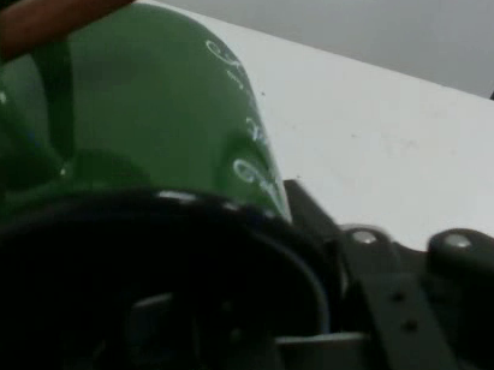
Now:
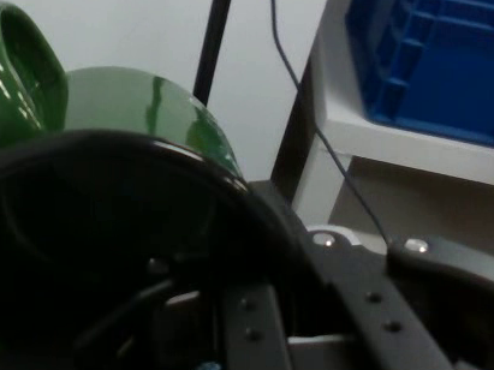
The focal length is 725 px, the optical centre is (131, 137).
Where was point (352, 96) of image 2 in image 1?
out of view
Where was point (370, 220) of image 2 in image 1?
out of view
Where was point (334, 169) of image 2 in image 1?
out of view
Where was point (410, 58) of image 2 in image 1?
out of view
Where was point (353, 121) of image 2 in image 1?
out of view
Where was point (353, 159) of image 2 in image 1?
out of view
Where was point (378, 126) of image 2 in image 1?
out of view
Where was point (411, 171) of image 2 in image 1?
out of view
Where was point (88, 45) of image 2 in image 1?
out of view
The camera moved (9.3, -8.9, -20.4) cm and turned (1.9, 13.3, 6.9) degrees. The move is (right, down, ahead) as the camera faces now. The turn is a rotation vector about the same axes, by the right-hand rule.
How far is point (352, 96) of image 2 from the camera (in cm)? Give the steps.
Same point in image 1: out of view, so can't triangulate
Estimated depth ~ 104.4 cm
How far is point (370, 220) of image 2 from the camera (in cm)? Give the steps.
Same point in image 1: out of view, so can't triangulate
Estimated depth ~ 119.2 cm
